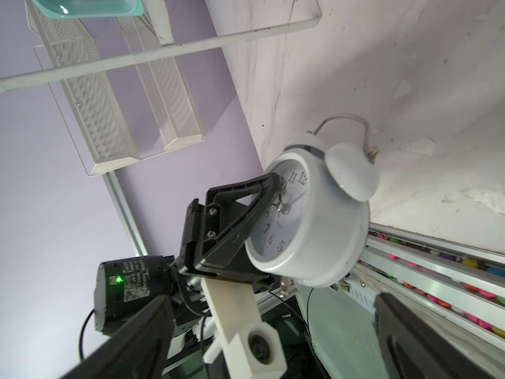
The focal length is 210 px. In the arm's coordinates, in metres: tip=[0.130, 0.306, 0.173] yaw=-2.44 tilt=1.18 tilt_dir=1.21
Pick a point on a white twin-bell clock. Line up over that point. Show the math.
White twin-bell clock: pixel (319, 250)
Spot straight below the gripper: (502, 178)
Gap right in the picture ≈ -0.014 m
Gap up in the picture ≈ -0.010 m
Picture right, in the arm's axes = (cos(yaw), sin(yaw)) = (cos(-2.44), sin(-2.44)) = (-0.764, -0.645)
Picture up, in the arm's axes = (-sin(yaw), cos(yaw)) = (0.645, -0.764)
Move = gap right × picture right + gap up × picture up = -0.014 × (-0.764, -0.645) + (-0.010) × (0.645, -0.764) = (0.004, 0.017) m
New position = tip + move = (0.130, 0.306) + (0.004, 0.017) = (0.134, 0.323) m
Distance to move = √(0.004² + 0.017²) = 0.017 m
Already lined up (within 0.02 m)? 0.017 < 0.02, so yes
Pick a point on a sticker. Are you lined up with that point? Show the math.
Sticker: pixel (135, 275)
Spot straight below the gripper: (502, 178)
Gap right in the picture ≈ -0.088 m
Gap up in the picture ≈ -0.100 m
Picture right, in the arm's axes = (cos(yaw), sin(yaw)) = (cos(-2.44), sin(-2.44)) = (-0.764, -0.645)
Picture up, in the arm's axes = (-sin(yaw), cos(yaw)) = (0.645, -0.764)
Move = gap right × picture right + gap up × picture up = -0.088 × (-0.764, -0.645) + (-0.100) × (0.645, -0.764) = (0.003, 0.133) m
New position = tip + move = (0.130, 0.306) + (0.003, 0.133) = (0.133, 0.439) m
Distance to move = √(0.003² + 0.133²) = 0.133 m
Lined up (within 0.02 m)? 0.133 ≥ 0.02, so no
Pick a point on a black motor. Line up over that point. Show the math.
Black motor: pixel (109, 304)
Spot straight below the gripper: (502, 178)
Gap right in the picture ≈ -0.071 m
Gap up in the picture ≈ -0.093 m
Picture right, in the arm's axes = (cos(yaw), sin(yaw)) = (cos(-2.44), sin(-2.44)) = (-0.764, -0.645)
Picture up, in the arm's axes = (-sin(yaw), cos(yaw)) = (0.645, -0.764)
Move = gap right × picture right + gap up × picture up = -0.071 × (-0.764, -0.645) + (-0.093) × (0.645, -0.764) = (-0.006, 0.117) m
New position = tip + move = (0.130, 0.306) + (-0.006, 0.117) = (0.124, 0.423) m
Distance to move = √((-0.006)² + 0.117²) = 0.117 m
Already lined up (within 0.02 m)? 0.117 ≥ 0.02, so no
